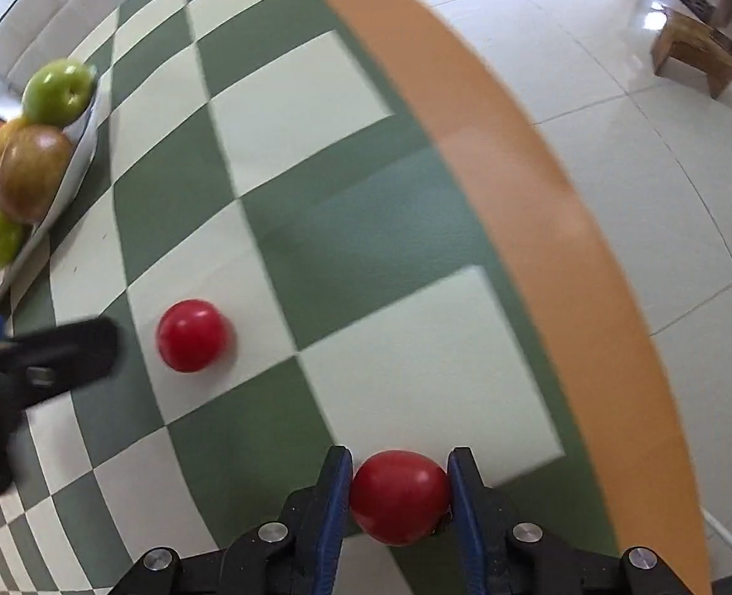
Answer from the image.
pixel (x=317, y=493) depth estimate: 3.5 in
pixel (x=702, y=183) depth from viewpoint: 27.6 in
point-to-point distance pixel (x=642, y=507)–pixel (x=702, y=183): 41.5 in
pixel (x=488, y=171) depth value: 5.2 in
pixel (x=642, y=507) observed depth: 3.9 in
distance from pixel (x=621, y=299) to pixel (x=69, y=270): 11.2 in
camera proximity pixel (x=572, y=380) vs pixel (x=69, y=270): pixel (x=572, y=380)
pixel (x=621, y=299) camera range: 4.5 in
